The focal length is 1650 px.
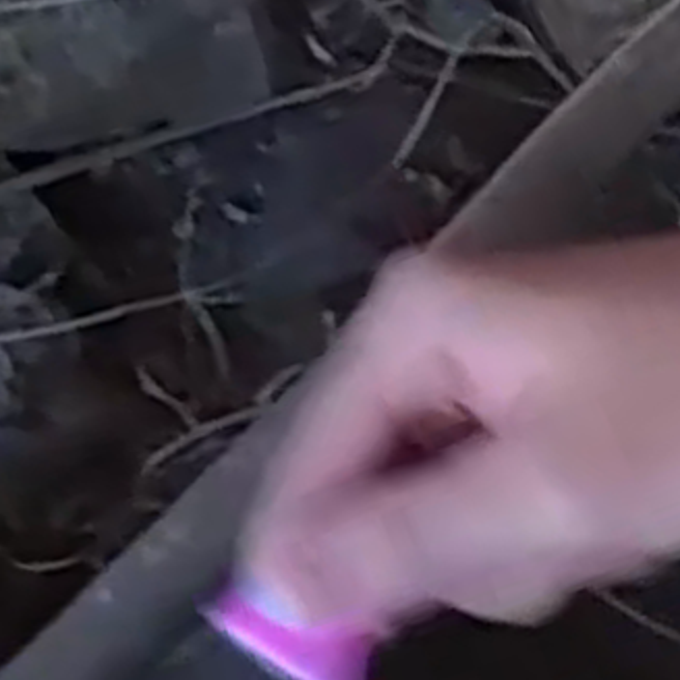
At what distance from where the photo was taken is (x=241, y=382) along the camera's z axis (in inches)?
21.15

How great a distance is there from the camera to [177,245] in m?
0.572

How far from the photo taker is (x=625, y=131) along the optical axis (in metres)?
0.470

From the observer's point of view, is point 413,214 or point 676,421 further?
point 413,214

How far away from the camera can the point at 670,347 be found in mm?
283

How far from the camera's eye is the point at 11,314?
0.511 m

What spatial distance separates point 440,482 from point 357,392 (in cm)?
2.4

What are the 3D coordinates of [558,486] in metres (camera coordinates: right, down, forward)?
(0.038, 0.025, 0.285)

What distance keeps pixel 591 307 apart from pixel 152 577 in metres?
0.151

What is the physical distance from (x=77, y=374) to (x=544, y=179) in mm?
161

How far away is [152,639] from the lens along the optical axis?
0.391m

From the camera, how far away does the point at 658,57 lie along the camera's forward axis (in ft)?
1.541

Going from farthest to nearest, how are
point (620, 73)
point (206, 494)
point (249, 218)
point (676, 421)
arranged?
point (249, 218) > point (620, 73) > point (206, 494) > point (676, 421)

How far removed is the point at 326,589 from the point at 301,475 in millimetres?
21

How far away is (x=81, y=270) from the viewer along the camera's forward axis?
558 mm

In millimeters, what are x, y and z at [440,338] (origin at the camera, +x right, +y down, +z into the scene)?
(18, 0, 298)

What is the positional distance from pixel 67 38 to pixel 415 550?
0.915 feet

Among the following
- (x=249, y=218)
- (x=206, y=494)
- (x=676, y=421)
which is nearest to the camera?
(x=676, y=421)

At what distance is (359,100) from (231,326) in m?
0.112

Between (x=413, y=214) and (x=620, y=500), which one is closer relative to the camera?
(x=620, y=500)

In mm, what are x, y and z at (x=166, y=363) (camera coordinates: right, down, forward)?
(-56, 8, 544)

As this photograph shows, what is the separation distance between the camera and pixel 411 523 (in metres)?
0.289
